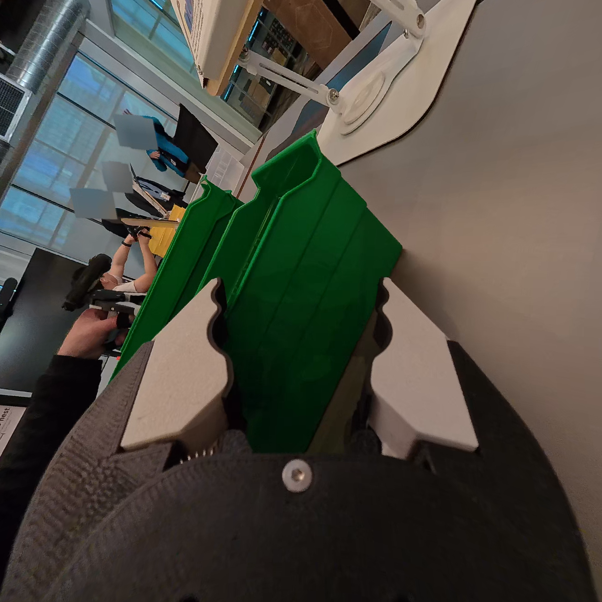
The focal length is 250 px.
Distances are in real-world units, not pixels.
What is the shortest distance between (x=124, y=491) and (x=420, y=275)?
0.569ft

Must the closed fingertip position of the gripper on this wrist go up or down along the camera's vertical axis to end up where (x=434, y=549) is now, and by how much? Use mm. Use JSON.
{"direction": "down", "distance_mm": 55}

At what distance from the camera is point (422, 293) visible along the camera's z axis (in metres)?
0.162

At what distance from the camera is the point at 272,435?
160mm

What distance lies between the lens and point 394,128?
0.247 metres

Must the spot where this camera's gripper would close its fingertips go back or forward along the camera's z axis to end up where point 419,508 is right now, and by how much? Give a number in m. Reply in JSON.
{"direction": "back", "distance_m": 0.107}

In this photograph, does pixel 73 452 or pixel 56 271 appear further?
pixel 56 271

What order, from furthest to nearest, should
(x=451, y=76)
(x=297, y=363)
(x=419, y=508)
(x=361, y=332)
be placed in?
(x=451, y=76) > (x=361, y=332) > (x=297, y=363) > (x=419, y=508)

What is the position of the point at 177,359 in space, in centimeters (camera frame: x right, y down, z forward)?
(-3.9, 1.8, 7.9)

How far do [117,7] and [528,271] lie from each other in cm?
668.7

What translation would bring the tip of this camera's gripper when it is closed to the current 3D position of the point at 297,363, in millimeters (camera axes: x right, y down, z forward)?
(-3, 53, 4)

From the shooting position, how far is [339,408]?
0.180 metres

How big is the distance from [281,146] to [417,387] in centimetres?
65.3

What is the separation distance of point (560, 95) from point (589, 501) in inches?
7.64

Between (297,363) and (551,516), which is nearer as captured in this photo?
(551,516)

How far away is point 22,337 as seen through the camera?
2896mm

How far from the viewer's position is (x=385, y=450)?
0.072 m

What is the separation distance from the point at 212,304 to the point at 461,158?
194mm

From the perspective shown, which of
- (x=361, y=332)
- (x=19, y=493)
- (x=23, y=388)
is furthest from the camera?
(x=23, y=388)

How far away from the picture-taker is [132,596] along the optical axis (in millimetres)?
36

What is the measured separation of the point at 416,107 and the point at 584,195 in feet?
0.576

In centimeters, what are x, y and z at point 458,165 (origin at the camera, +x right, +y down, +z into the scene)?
(11.0, -9.5, 17.6)

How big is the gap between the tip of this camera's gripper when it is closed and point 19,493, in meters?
0.523

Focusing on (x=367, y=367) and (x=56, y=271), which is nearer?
(x=367, y=367)

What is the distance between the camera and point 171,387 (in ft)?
0.232

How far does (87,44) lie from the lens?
12.514 ft

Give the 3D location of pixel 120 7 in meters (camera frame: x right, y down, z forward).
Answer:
(-2.848, -4.622, 3.980)
